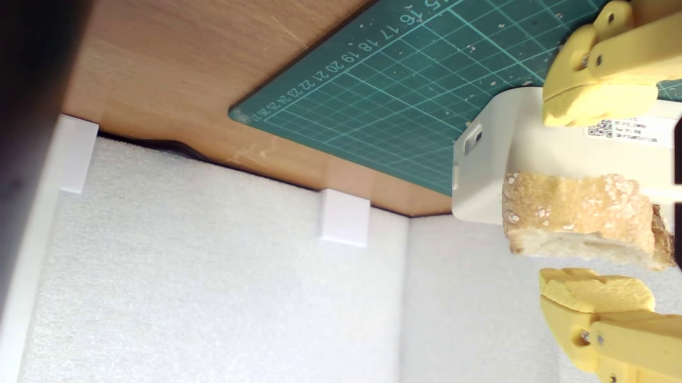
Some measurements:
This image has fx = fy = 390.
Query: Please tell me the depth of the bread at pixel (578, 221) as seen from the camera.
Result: Roughly 17.4 centimeters from the viewpoint.
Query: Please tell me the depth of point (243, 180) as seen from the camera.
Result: Roughly 44.8 centimeters from the viewpoint.
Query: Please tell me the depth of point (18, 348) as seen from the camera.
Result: Roughly 31.9 centimeters from the viewpoint.
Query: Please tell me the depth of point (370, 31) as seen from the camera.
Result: Roughly 19.5 centimeters from the viewpoint.
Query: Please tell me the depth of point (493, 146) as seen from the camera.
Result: Roughly 23.4 centimeters from the viewpoint.
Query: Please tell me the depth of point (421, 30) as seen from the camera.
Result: Roughly 19.0 centimeters from the viewpoint.
